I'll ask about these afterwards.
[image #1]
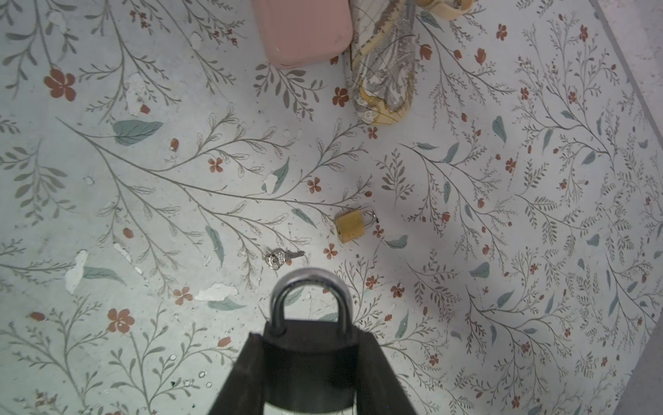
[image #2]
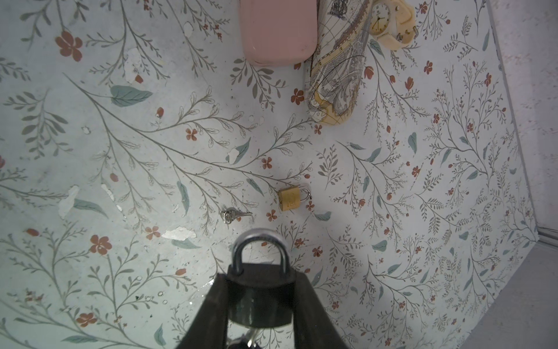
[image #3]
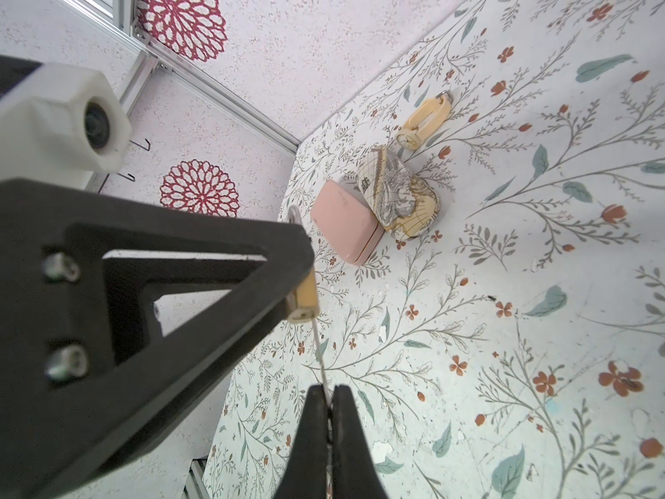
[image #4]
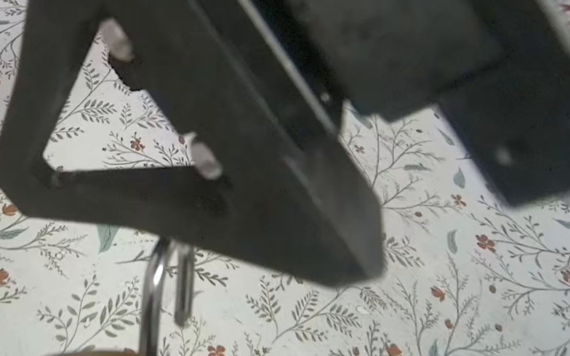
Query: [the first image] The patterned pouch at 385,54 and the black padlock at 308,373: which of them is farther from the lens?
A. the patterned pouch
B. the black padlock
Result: A.
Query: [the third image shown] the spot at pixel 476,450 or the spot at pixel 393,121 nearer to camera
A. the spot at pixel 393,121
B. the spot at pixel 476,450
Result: B.
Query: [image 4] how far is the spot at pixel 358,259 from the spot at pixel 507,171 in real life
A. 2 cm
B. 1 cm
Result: A.
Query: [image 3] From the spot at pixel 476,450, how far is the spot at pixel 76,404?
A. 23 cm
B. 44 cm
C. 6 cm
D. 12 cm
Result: A.
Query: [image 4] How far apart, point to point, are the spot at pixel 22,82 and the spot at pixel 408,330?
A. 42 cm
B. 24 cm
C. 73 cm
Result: A.
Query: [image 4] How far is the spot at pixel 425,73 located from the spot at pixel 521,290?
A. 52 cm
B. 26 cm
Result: A.
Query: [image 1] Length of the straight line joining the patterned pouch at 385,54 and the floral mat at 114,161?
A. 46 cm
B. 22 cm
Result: B.
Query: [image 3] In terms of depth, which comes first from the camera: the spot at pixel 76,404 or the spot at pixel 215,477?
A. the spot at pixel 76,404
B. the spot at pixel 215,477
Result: A.
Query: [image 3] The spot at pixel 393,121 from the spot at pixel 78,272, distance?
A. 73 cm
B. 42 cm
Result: B.
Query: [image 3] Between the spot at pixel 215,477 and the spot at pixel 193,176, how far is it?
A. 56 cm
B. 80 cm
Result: A.
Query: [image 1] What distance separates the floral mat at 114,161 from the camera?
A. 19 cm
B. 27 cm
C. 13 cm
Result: A.
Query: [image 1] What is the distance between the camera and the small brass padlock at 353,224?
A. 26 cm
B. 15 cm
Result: A.
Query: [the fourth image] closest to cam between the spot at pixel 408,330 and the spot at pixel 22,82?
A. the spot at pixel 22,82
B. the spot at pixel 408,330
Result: A.
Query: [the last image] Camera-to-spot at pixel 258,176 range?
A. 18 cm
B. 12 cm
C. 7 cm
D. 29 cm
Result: C.
